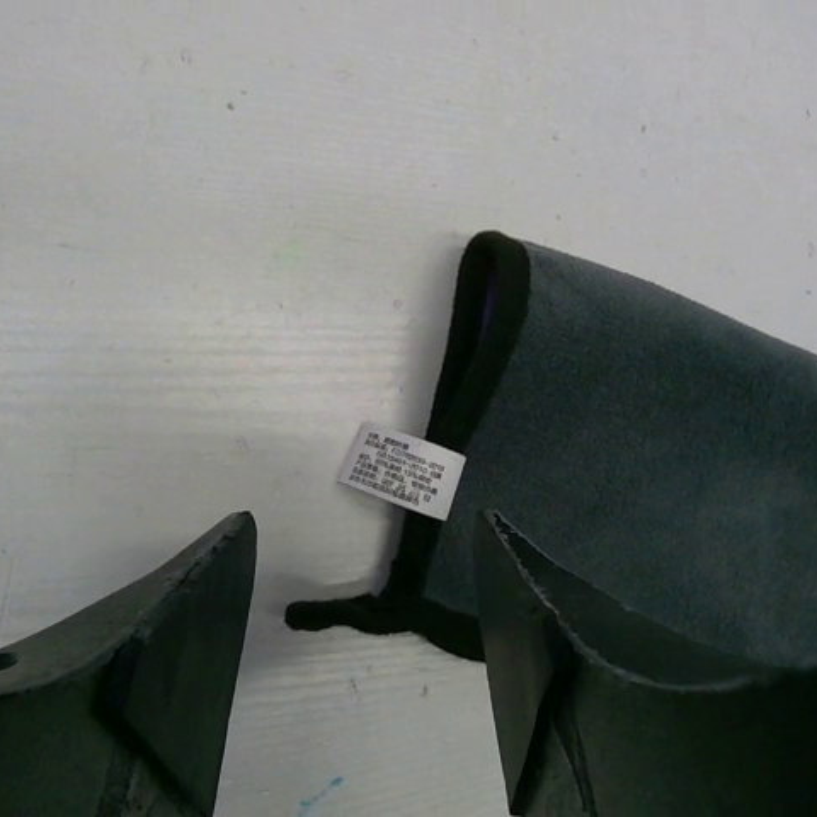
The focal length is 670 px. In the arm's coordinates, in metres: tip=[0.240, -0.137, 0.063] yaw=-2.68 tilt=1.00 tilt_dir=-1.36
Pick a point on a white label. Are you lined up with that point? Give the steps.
White label: at (394, 467)
Spot straight below the gripper: (307, 514)
Offset right in the picture: about 0.025 m
Offset up in the picture: about 0.014 m
Picture right, in the arm's axes = (cos(yaw), sin(yaw)) = (cos(-2.68), sin(-2.68)) = (-0.895, -0.445)
Picture up, in the arm's axes = (-sin(yaw), cos(yaw)) = (0.445, -0.895)
Move = offset right * picture right + offset up * picture up = 0.025 * (-0.895, -0.445) + 0.014 * (0.445, -0.895) = (-0.016, -0.024) m
Goal = tip + move = (0.240, -0.137) + (-0.016, -0.024) = (0.224, -0.161) m
Length of the move = sqrt((-0.016)^2 + (-0.024)^2) = 0.029 m
Lined up (within 0.02 m)? 0.029 >= 0.02, so no
